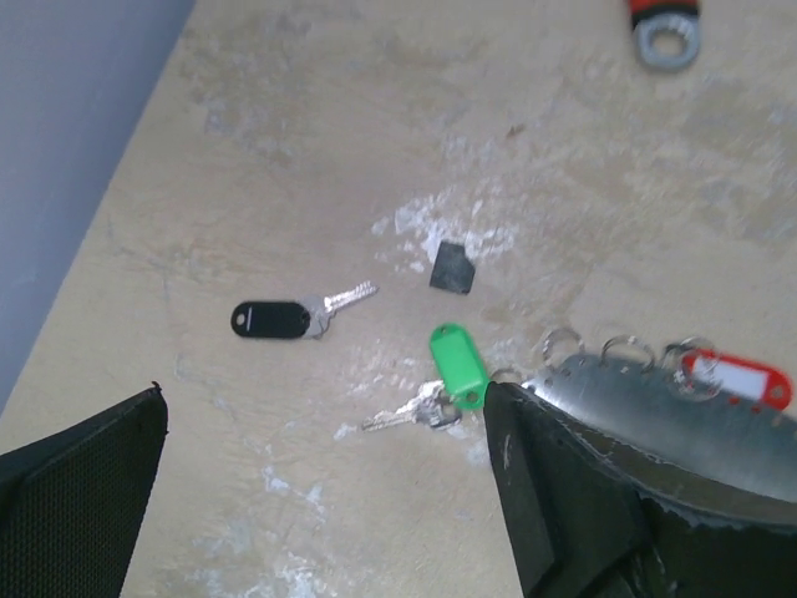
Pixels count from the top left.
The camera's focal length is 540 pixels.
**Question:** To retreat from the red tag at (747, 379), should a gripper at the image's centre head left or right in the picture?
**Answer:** Left

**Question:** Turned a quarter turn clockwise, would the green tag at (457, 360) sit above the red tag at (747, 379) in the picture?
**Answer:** Yes

